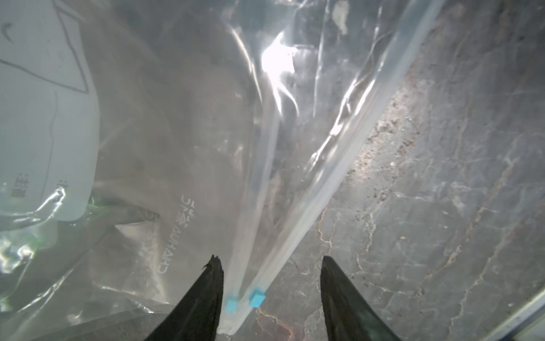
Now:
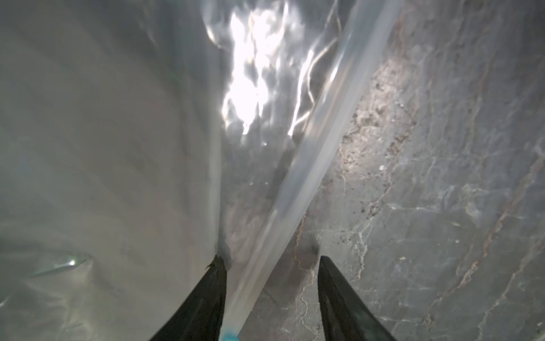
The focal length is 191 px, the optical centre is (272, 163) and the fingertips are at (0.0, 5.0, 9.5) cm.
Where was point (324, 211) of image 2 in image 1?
[346, 194]
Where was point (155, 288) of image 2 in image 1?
[204, 245]
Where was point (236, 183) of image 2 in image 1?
[283, 167]
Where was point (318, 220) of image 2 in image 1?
[340, 200]
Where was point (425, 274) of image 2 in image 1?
[419, 252]
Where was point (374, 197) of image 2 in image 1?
[384, 185]
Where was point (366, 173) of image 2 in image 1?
[380, 167]
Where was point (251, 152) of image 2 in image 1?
[297, 144]
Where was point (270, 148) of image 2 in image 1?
[313, 142]
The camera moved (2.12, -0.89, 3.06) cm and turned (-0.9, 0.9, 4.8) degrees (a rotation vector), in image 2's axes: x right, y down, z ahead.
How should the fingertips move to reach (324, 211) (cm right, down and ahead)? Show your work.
Same point in image 1: (346, 194)
Lens distortion: small
With the camera's turn undone = (346, 194) rotated by (0.9, -0.9, -4.8) degrees = (345, 185)
Shift in y = 185 - 211 = -26 px
Pixels from centre = 185 - 163 = 22 px
Depth = (focal length * move down - pixels from centre * move ahead) / shift = (191 * (-0.89) - 22 * 3.06) / (-26) = (-169.99 - 67.32) / (-26) = -237.31 / (-26) = 9.1 cm
Right of the camera = (x - centre x) * depth / focal length = (324 - 272) * 9.1 / 191 = 2.5 cm
Down from the camera = (y - centre y) * depth / focal length = (211 - 163) * 9.1 / 191 = 2.3 cm
From the fingertips = (right, down, depth) - fingertips = (2.5, 2.3, 9.1) - (0.0, 5.0, 9.5) = (2.5, -2.7, -0.4) cm
Between the fingers? no
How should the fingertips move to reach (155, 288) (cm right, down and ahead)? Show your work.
Same point in image 1: (204, 245)
Lens distortion: small
With the camera's turn undone = (204, 245) rotated by (0.9, -0.9, -4.8) degrees = (208, 247)
Shift in x = 208 - 155 = 53 px
Pixels from centre = 208 - 272 = -64 px
Depth = (focal length * move right - pixels from centre * move ahead) / shift = (191 * 2.12 - (-64) * 3.06) / 53 = (404.92 - (-195.84)) / 53 = 600.76 / 53 = 11.3 cm
Right of the camera ~ -6.9 cm
Down from the camera ~ 7.0 cm
From the fingertips = (right, down, depth) - fingertips = (-6.9, 7.0, 11.3) - (0.0, 5.0, 9.5) = (-6.9, 2.0, 1.8) cm
Between the fingers? no
